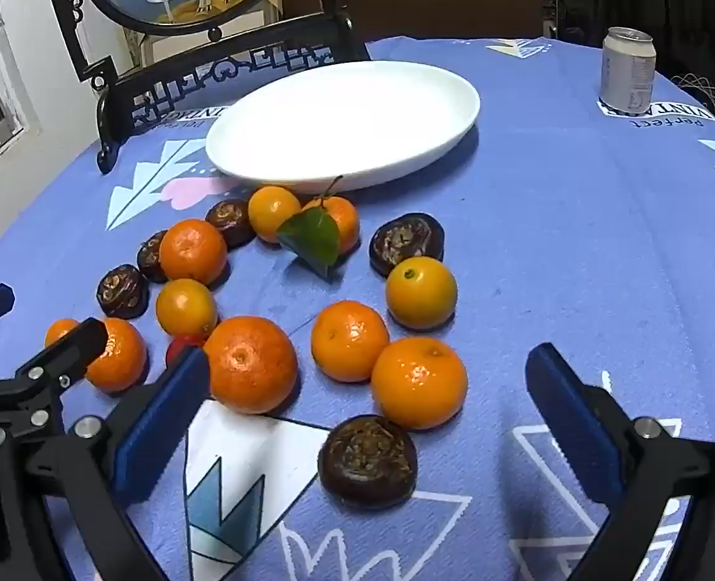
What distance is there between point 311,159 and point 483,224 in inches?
6.25

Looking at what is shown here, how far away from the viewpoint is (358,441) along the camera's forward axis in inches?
5.78

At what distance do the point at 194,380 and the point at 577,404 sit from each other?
9.7cm

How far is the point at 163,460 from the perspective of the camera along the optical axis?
2.98 inches

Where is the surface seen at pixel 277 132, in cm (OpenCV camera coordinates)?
(-8.3, -15.9, 36.4)

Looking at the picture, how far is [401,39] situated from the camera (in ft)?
1.798

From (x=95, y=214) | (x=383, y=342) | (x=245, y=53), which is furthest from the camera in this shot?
(x=245, y=53)

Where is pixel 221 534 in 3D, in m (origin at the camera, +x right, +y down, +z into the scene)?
(-0.061, 0.112, 0.141)

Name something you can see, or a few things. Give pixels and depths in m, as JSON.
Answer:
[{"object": "green leaf", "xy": [312, 234], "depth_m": 0.209}, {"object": "drink can", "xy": [626, 71], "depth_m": 0.277}, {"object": "dark fruit", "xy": [368, 462], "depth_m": 0.140}]

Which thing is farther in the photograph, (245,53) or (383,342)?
(245,53)

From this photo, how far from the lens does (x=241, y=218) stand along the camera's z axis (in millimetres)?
255

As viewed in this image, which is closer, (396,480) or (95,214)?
(396,480)

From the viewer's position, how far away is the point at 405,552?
0.130 metres

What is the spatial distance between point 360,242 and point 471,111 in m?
0.154

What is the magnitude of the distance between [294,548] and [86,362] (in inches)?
4.54

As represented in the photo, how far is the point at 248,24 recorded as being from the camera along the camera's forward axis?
1.005 metres

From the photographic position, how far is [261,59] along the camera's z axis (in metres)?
0.440

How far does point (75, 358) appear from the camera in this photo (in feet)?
0.410
